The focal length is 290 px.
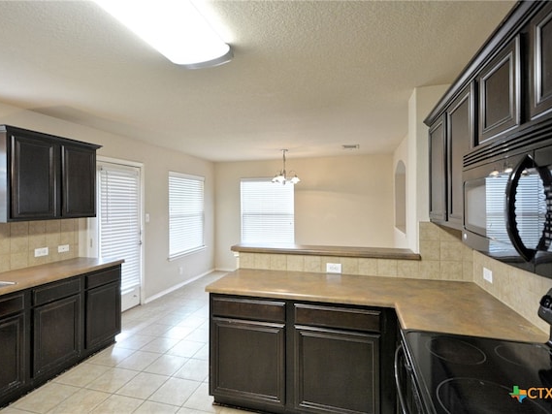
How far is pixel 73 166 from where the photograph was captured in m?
3.13

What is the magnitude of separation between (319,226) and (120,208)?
148 inches

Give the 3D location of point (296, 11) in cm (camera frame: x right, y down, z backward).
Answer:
(10, -99, -148)

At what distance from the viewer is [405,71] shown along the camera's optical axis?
2.16m

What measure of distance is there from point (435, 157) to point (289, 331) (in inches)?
67.2

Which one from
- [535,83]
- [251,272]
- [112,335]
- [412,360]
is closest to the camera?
[535,83]

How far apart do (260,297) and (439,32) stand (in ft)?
6.69

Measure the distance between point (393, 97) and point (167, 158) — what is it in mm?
3929

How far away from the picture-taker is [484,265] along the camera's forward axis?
215 centimetres

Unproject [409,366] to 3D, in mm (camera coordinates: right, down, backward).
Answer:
(620, 737, -1336)

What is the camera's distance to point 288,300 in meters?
2.11

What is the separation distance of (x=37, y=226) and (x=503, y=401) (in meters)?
3.96

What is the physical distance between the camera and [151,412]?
225cm

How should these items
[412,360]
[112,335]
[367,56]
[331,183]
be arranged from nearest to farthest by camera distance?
[412,360] → [367,56] → [112,335] → [331,183]

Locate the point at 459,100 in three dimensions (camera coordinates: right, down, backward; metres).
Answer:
(1.06, -0.61, -1.66)

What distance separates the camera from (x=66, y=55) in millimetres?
1928

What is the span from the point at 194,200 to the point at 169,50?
469 centimetres

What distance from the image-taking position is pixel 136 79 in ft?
7.51

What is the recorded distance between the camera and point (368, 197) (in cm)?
590

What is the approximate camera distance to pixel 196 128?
12.5 feet

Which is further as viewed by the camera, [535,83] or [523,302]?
[523,302]

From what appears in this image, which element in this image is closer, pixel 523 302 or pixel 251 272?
pixel 523 302
